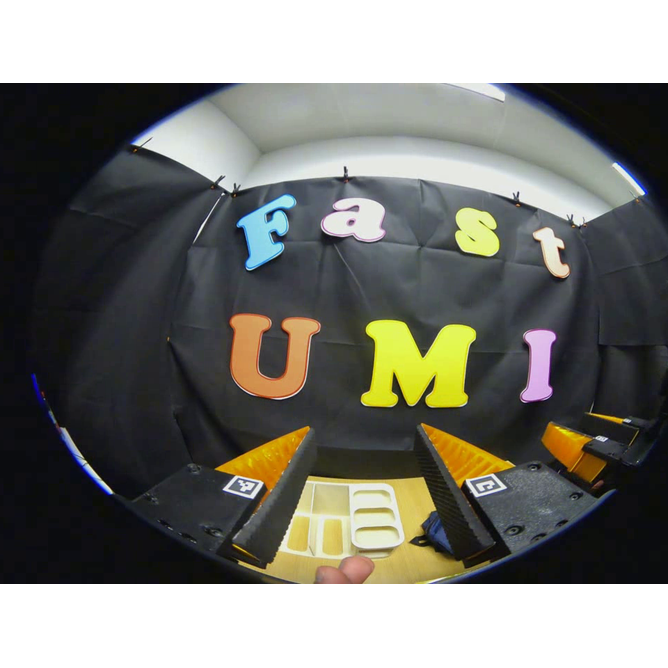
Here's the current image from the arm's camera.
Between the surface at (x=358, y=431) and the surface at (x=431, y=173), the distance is 117cm.
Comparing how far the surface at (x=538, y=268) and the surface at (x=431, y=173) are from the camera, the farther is the surface at (x=431, y=173).
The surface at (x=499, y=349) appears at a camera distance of 55cm.
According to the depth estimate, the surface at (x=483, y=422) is 55cm from the camera.
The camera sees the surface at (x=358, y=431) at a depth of 61cm.
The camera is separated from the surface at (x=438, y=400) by 57cm.
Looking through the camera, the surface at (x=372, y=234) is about 65cm away.
